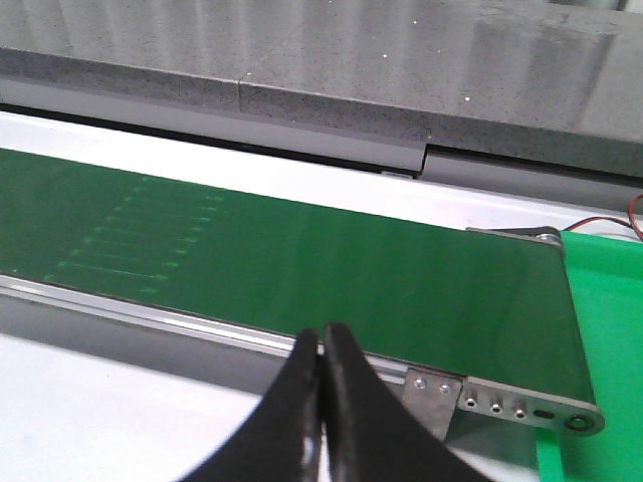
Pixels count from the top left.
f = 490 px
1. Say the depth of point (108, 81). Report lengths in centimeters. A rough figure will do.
62
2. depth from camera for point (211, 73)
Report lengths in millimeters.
605
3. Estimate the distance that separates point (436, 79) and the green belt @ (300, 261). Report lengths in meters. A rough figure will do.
0.37
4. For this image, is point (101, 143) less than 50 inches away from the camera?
yes
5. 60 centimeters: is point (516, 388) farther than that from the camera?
no
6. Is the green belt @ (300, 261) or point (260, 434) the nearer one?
point (260, 434)
